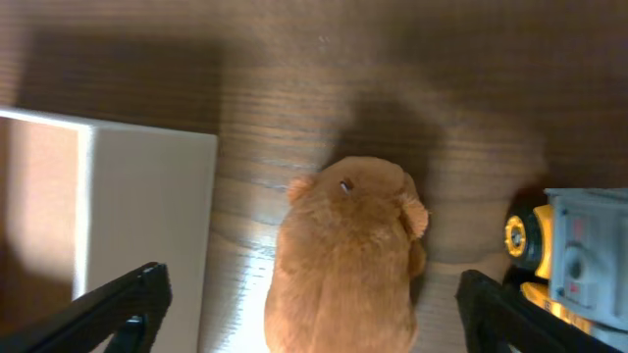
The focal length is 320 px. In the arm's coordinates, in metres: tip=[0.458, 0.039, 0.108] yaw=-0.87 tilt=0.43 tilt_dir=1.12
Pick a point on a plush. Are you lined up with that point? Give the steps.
Plush: at (349, 259)
Spot straight below the gripper: (329, 252)
Offset right in the image ≈ 0.009 m
Offset up in the image ≈ -0.004 m
Image right, in the arm's axes = (cos(yaw), sin(yaw)) = (cos(-0.87), sin(-0.87)) = (0.645, -0.764)
Image up, in the arm's axes = (-sin(yaw), cos(yaw)) = (0.764, 0.645)
Move = offset right · image right + offset up · image up = 0.009 · (0.645, -0.764) + (-0.004) · (0.764, 0.645) = (0.003, -0.009) m
Target = tip + move = (0.458, 0.039) + (0.003, -0.009) = (0.461, 0.030) m
Length of the move = √(0.003² + (-0.009)²) = 0.009 m
Lined up (within 0.02 m)? 0.009 < 0.02, so yes
